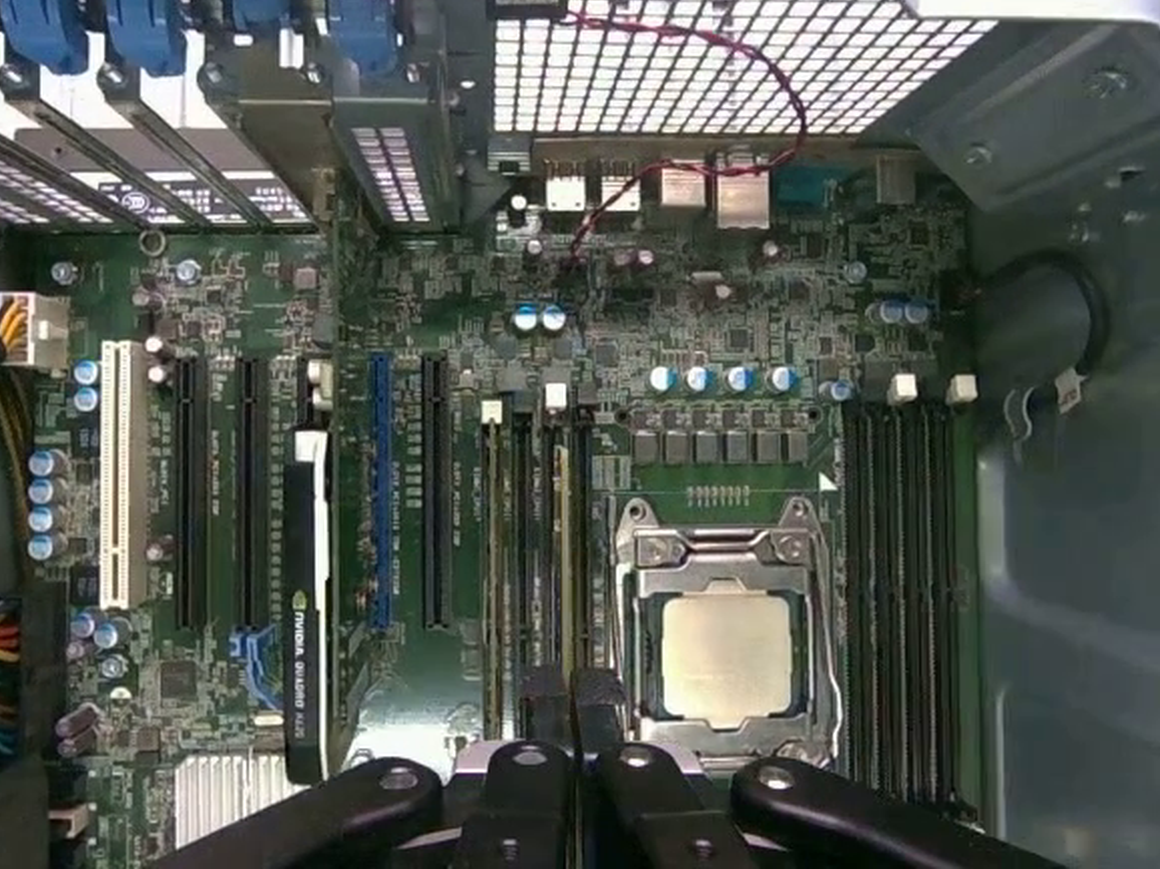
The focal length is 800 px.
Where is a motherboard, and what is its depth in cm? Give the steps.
Position in the image: (548, 456)
Edges: (44, 541), (971, 468)
Size in pixels = √((971 − 44)² + (541 − 468)²) = 930 px
Real size ≈ 31.3 cm
Depth = focal length × real size / size in pixels = 800 × 31.3 / 930 = 26.9 cm
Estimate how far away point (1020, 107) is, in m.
0.191
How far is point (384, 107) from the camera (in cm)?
16.5
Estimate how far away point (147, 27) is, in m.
0.148
